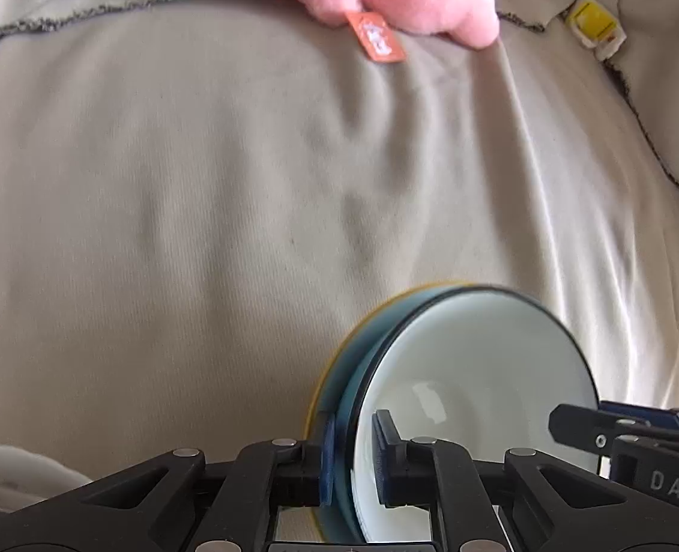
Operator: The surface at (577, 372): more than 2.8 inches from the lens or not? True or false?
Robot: True.
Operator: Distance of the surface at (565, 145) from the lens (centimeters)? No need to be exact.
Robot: 37 centimeters.
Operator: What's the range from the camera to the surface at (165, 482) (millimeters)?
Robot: 77 millimeters.
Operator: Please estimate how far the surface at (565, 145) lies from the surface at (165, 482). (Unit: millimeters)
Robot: 410 millimeters.
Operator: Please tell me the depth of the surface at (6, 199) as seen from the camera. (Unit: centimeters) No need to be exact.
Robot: 21 centimeters.
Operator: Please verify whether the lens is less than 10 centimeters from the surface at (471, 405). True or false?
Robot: False.
